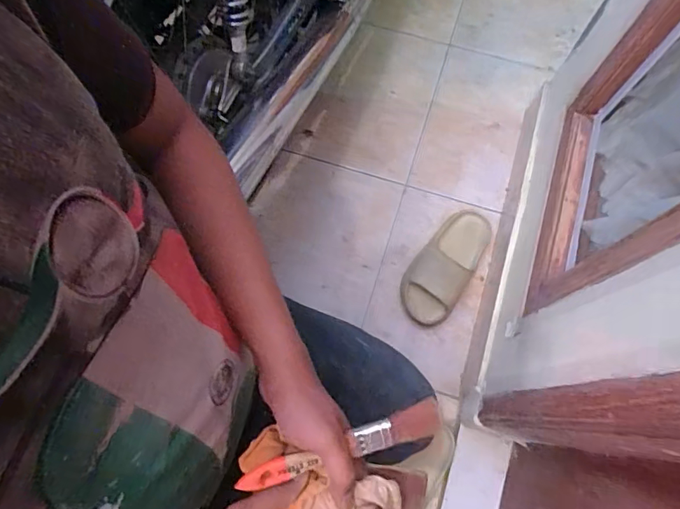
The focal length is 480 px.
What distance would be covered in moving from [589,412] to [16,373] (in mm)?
446

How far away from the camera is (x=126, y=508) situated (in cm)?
33.7

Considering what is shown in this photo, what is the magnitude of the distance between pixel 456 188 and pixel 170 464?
2.685 feet

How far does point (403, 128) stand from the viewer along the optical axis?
1.058m

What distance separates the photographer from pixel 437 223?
39.17 inches

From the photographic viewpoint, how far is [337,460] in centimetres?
38.1

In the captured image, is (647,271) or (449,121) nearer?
(647,271)

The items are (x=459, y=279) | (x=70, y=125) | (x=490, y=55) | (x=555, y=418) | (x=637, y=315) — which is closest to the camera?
(x=70, y=125)

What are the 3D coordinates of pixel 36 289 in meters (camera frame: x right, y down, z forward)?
(-0.142, 0.016, 0.222)

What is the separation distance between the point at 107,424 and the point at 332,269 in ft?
2.294

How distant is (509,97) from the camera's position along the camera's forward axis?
110.0 centimetres

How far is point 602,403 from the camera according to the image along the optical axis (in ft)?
1.387

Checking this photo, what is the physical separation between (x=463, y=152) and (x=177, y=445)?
34.65 inches

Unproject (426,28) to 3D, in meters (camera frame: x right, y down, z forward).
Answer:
(0.215, -0.560, 1.176)

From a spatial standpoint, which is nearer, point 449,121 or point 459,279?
point 459,279

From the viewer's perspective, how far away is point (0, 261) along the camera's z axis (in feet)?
0.681

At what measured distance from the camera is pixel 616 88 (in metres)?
0.703

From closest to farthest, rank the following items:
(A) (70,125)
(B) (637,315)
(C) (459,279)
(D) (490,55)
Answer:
(A) (70,125) < (B) (637,315) < (C) (459,279) < (D) (490,55)

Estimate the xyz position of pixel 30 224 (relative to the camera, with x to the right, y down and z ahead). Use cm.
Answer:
(-14.1, -1.4, 21.7)

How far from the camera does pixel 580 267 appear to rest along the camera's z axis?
21.83 inches

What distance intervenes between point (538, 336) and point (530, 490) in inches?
12.76

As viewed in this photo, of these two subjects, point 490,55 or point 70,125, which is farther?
point 490,55

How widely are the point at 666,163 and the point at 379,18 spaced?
77.9 cm
